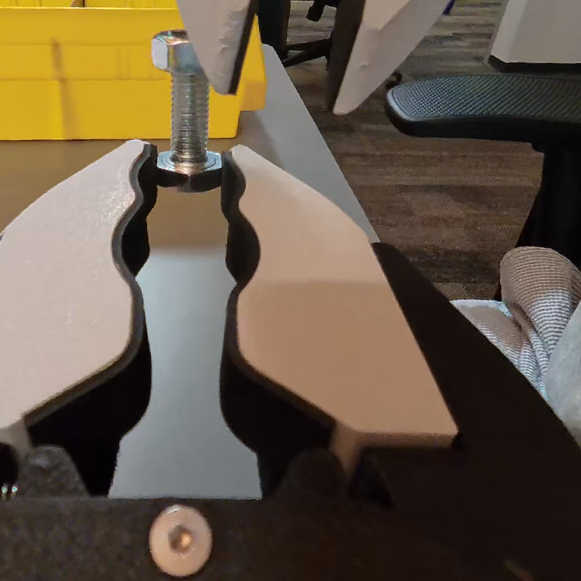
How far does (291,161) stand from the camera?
383 millimetres

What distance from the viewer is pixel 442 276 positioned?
1510mm

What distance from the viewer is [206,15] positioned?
9.3 centimetres

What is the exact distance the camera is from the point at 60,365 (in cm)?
7.0

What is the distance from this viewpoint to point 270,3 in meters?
2.137

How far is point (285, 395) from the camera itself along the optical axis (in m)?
0.072

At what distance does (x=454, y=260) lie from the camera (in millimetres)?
1571

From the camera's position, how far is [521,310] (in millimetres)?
399

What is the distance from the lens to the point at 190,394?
22.1cm
